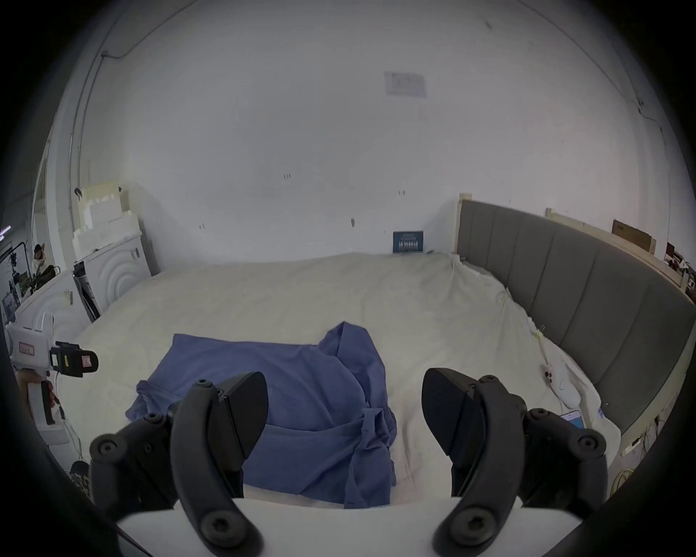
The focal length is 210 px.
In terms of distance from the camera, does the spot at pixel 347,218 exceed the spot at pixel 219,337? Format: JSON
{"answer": true}
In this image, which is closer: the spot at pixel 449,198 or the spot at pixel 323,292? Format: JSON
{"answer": "spot at pixel 323,292"}
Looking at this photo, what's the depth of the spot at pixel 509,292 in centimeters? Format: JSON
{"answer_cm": 57}
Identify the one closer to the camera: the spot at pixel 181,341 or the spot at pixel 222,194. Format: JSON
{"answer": "spot at pixel 181,341"}
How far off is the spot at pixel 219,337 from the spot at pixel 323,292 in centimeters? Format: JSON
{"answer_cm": 39}
